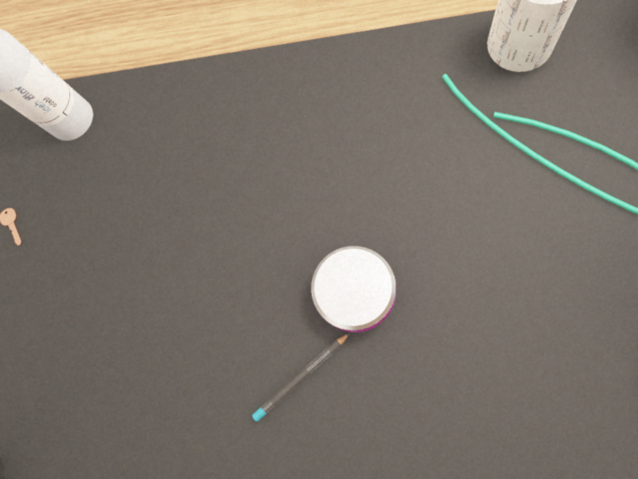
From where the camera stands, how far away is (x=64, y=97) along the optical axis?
598mm

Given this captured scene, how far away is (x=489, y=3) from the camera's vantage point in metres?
1.626

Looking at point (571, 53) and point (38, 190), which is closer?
point (571, 53)

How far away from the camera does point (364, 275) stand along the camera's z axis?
51.7 centimetres

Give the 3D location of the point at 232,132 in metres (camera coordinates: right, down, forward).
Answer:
(-0.103, -0.128, 0.618)

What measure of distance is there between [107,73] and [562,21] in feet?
1.755

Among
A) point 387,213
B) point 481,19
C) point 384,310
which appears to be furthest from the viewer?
point 481,19

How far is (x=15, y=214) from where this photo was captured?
2.067ft

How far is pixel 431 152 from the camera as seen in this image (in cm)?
57.5

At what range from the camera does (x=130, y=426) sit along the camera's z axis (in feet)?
1.800

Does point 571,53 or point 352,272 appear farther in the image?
point 571,53

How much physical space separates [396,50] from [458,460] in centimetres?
45.2

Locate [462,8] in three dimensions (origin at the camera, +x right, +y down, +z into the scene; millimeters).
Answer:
(455, -730, 1635)

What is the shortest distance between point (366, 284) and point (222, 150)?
24.2cm

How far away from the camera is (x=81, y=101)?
633 mm

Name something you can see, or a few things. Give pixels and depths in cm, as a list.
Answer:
- pencil (299,378): 52.7 cm

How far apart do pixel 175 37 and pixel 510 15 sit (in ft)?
4.950

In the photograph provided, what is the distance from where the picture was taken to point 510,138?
1.838 ft
